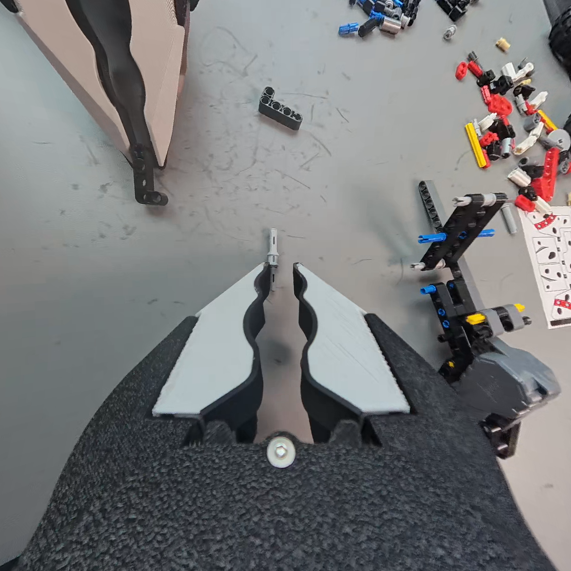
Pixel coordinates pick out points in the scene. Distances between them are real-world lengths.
Give me the direct distance from the spot at column 161, row 528 to the spot at column 166, row 294. 119 millimetres.
Estimate the camera's range to the spot at column 482, row 160. 216 millimetres.
What's the depth to the spot at column 393, row 211? 191 millimetres.
Depth estimate for the spot at column 166, row 294, please. 144 millimetres.
How far is the spot at column 161, row 528 from me, looking through this camera? 41 millimetres.
What depth does the camera see the spot at column 412, row 564 at? 38 millimetres.
Tell me the distance from the camera to the spot at column 566, row 329. 212 millimetres.
Camera distance of the spot at column 556, row 80? 264 millimetres.
